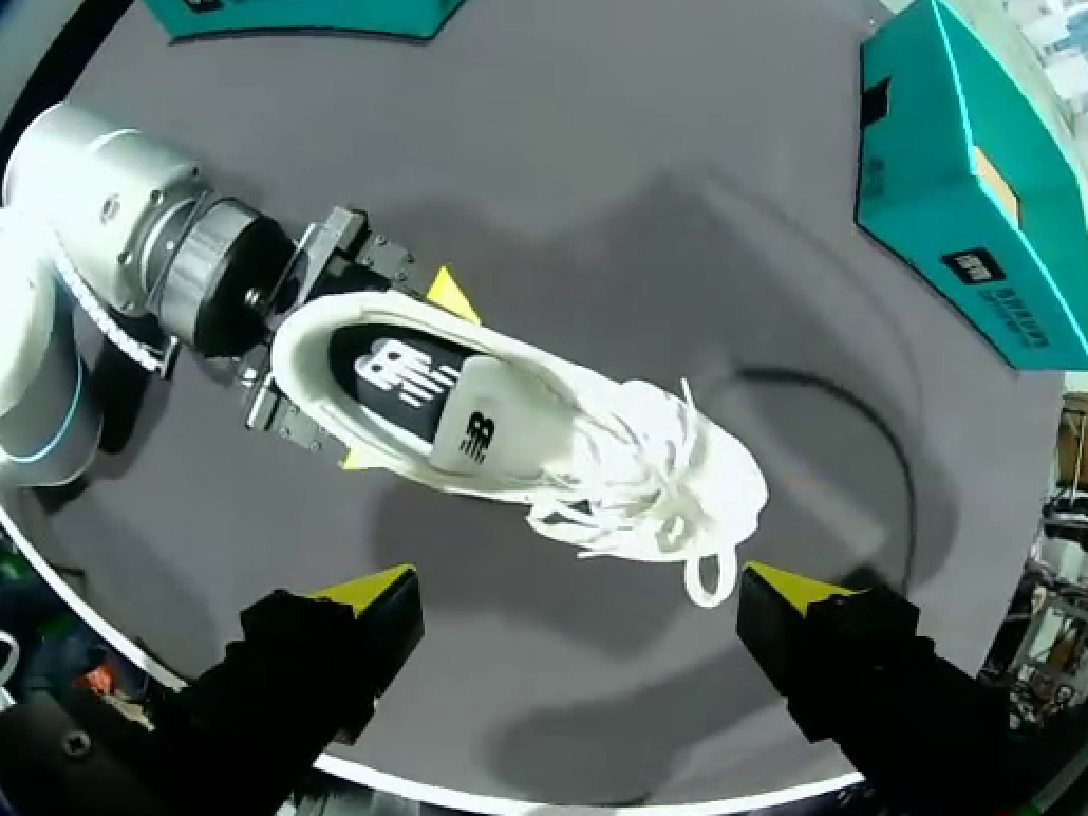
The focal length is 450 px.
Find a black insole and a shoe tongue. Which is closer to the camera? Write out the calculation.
Black insole: at (398, 371), depth: about 22.9 cm
Shoe tongue: at (501, 423), depth: about 18.8 cm
Depths: 18.8 < 22.9
Answer: shoe tongue
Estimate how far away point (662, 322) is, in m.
0.298
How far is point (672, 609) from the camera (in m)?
0.312
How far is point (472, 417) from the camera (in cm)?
18.1
